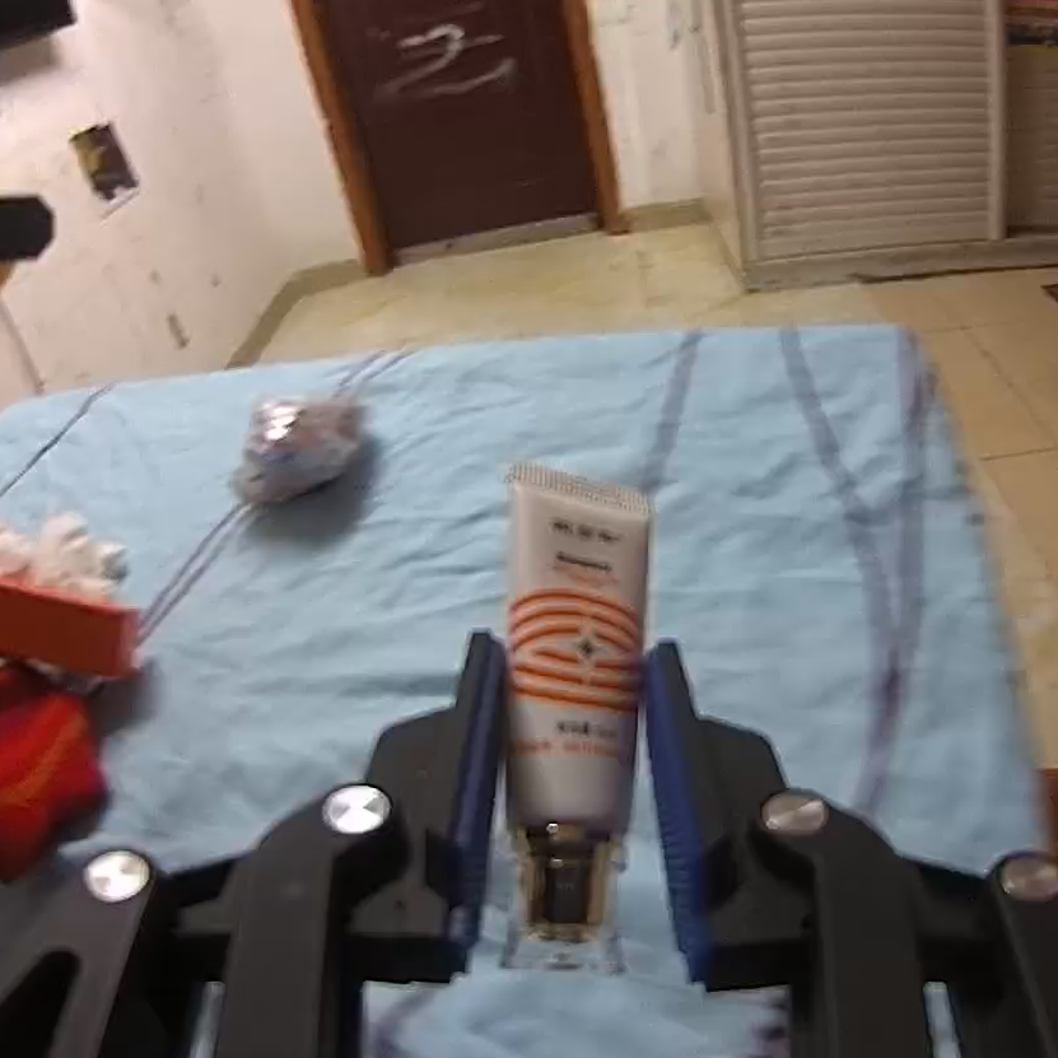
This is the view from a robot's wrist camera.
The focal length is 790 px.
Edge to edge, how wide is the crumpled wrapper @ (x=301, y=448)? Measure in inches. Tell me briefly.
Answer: The breadth of the crumpled wrapper @ (x=301, y=448) is about 1.5 inches.
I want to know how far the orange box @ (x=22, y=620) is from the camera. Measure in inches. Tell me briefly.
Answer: The range from the camera to the orange box @ (x=22, y=620) is 8.4 inches.
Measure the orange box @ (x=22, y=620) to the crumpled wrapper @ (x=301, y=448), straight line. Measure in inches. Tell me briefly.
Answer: distance from the orange box @ (x=22, y=620) to the crumpled wrapper @ (x=301, y=448) is roughly 4.9 inches
